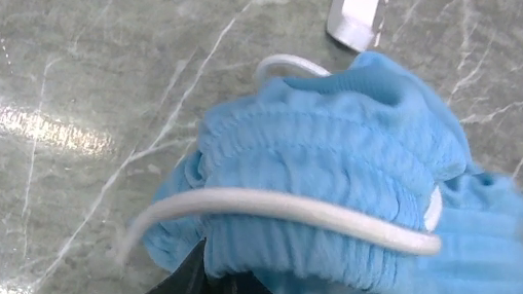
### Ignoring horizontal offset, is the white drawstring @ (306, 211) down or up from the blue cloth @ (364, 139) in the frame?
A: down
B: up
A

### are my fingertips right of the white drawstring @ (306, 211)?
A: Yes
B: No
B

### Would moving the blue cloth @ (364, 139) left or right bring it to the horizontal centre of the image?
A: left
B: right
A

